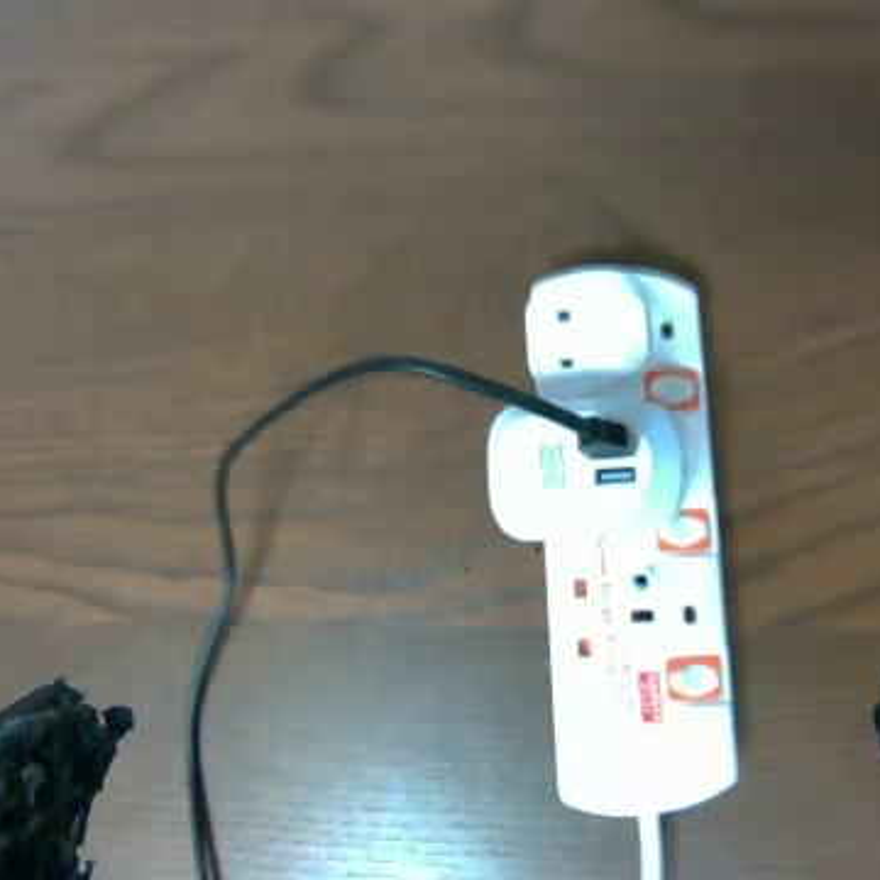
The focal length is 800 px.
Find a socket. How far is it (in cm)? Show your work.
Position in the image: (631, 551)
Edge pixels: (584, 267), (630, 815)
Apparent size = sqrt((630 - 584)^2 + (815 - 267)^2) = 550 px
Real size: about 21.1 cm
Depth = focal length * real size / apparent size = 800 * 21.1 / 550 = 30.7 cm
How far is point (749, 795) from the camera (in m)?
0.307
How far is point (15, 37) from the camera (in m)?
0.444
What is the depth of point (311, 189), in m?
0.387
